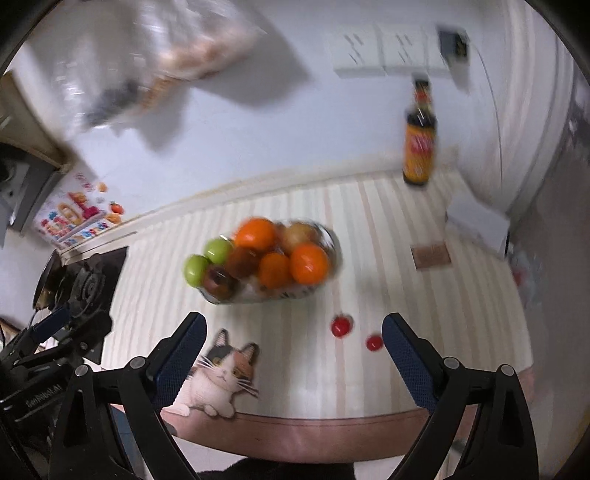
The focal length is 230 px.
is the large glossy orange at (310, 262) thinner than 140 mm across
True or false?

True.

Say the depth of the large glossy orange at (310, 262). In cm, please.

33.8 cm.

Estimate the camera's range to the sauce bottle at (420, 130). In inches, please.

13.0 in.

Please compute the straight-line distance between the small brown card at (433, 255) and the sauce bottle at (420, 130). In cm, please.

23.2 cm.

